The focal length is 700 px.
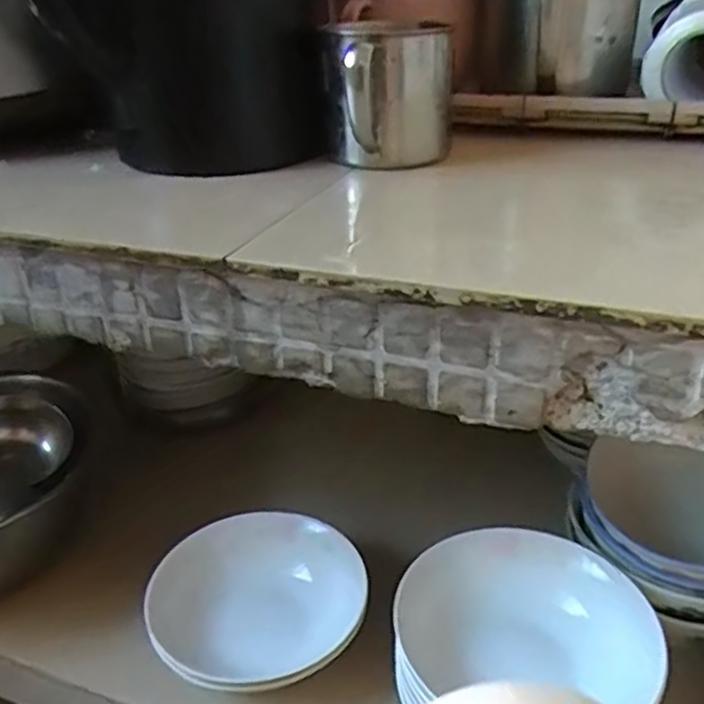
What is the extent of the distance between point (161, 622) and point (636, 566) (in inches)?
14.61

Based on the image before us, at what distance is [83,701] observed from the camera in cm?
57.6

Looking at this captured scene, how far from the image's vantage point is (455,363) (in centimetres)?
32.1

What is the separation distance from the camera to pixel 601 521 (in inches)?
21.70

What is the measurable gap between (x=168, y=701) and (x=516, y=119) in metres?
0.52

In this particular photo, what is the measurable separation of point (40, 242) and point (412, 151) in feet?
0.79

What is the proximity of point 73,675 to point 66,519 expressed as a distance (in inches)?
10.89

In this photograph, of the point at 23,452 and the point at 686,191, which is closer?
the point at 686,191

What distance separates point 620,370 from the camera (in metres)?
0.30

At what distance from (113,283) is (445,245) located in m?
0.28

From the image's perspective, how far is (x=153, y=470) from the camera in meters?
0.84

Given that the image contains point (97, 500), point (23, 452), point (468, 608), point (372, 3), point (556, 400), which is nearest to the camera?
point (556, 400)

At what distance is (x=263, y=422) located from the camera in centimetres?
84.6

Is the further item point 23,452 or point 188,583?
point 23,452

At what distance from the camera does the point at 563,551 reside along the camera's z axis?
505 millimetres

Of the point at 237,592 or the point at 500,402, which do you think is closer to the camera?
the point at 500,402

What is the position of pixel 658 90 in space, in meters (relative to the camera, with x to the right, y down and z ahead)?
(0.221, -0.189, 0.505)

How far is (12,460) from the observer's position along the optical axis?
695mm

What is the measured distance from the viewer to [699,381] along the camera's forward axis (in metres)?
0.28

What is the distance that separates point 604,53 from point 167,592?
0.55m

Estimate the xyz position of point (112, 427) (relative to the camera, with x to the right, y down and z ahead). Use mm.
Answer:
(-282, 90, 827)

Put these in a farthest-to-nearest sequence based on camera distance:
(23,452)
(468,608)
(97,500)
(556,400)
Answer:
(97,500) > (23,452) > (468,608) > (556,400)

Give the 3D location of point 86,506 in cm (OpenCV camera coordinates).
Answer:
(-31.5, 18.3, 83.1)
